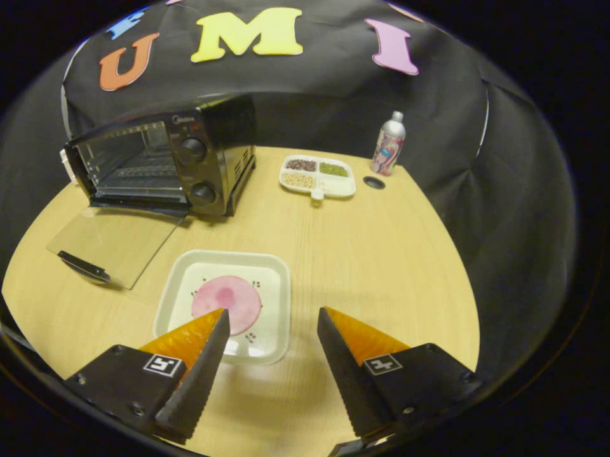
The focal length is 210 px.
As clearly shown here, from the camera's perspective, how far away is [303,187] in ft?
1.218

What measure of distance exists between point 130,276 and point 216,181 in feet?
0.661

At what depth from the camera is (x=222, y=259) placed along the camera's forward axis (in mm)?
243

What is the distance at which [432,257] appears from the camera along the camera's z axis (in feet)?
0.979

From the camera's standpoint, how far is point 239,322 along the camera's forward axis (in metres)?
0.190

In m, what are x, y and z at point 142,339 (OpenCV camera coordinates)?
(-0.181, 0.149, 0.143)

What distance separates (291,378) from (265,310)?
0.095 meters

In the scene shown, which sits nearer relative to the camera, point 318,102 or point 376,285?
point 376,285

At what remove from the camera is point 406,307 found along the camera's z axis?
22.7 centimetres

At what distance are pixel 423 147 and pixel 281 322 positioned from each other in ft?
2.444

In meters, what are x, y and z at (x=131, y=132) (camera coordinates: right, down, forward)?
(-0.224, -0.154, 0.167)

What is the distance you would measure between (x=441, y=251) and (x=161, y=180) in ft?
1.809

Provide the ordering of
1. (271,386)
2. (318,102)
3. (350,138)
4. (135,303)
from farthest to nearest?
(350,138), (318,102), (135,303), (271,386)

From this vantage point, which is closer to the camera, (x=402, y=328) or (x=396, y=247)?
(x=402, y=328)

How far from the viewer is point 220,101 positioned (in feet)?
0.678

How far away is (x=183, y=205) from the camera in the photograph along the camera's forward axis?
0.280 meters

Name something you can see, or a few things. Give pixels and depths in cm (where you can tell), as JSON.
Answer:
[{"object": "square white tray", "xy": [272, 298], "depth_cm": 21.9}, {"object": "wooden table", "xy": [371, 254], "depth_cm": 28.7}, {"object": "food", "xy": [226, 303], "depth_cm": 20.3}, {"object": "divided dish", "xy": [318, 176], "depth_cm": 40.6}, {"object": "metal bottle", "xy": [389, 144], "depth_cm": 41.9}, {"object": "dark handle", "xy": [82, 266]}]

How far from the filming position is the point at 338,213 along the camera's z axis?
34.7 cm
